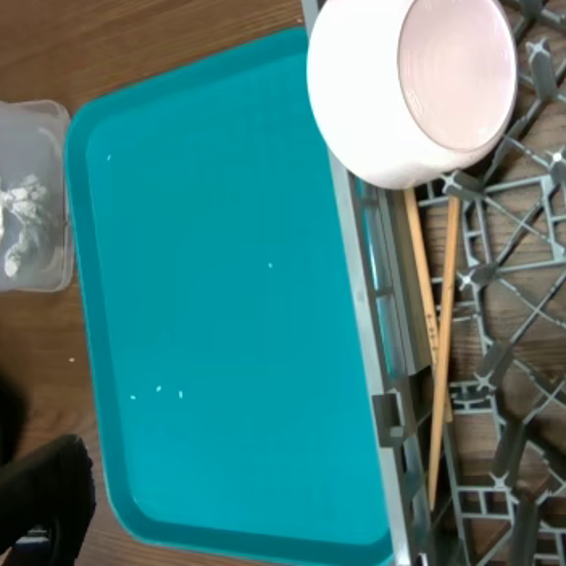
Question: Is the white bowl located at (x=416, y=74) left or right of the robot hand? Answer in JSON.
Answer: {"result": "right"}

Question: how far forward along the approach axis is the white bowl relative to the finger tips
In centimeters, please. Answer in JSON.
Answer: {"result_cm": 18.6}

